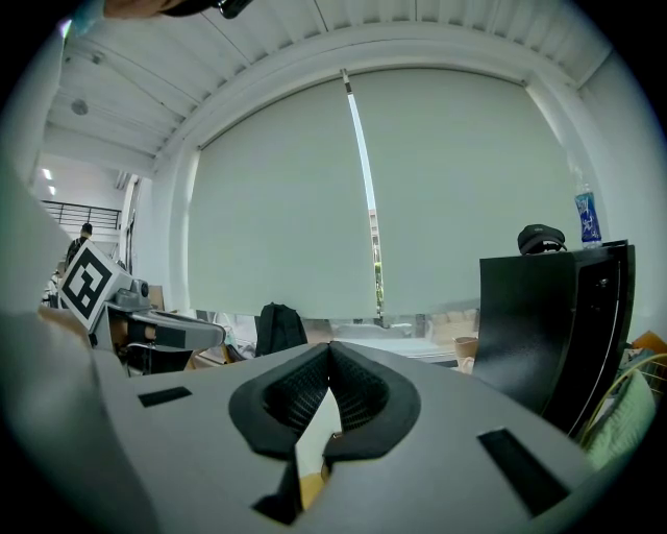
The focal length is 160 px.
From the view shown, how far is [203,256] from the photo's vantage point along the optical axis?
1.164 metres

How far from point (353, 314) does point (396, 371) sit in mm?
823

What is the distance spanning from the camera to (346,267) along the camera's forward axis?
0.842 m

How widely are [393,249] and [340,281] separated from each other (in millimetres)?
327

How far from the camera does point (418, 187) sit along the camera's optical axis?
0.711 meters

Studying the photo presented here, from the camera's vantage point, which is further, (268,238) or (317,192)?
(268,238)

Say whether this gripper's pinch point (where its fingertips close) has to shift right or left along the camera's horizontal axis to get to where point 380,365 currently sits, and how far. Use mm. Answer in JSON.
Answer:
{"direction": "right", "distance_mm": 32}

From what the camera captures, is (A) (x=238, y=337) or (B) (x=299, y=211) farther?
(A) (x=238, y=337)

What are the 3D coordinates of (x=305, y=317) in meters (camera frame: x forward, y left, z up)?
(0.909, 0.159, -0.336)

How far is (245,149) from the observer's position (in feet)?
3.437

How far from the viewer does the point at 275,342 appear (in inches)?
32.71

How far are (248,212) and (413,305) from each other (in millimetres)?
1196

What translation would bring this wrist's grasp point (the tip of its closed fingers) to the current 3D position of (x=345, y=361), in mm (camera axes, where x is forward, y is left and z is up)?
(-24, -15, -5)

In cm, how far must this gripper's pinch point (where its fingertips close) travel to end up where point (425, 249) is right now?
77.2

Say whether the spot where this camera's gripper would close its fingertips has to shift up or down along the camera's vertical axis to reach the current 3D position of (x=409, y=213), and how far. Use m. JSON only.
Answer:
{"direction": "up", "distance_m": 0.302}

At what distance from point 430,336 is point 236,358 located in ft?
4.403

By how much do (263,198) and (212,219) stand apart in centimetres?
59.4

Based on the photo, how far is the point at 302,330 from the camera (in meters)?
0.853

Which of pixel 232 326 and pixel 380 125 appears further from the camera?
pixel 232 326

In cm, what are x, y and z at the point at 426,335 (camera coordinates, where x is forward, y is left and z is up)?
(101.0, -71.2, -55.1)

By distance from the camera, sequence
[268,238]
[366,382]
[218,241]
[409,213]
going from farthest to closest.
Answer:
[218,241], [268,238], [409,213], [366,382]

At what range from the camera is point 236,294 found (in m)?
1.046

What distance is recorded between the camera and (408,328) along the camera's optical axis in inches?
42.22

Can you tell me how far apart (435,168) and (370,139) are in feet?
1.342

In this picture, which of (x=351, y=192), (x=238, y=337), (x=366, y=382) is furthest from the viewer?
(x=238, y=337)

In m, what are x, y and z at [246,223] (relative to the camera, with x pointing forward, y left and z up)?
(1.020, 0.612, 0.275)

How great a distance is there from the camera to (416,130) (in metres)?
0.695
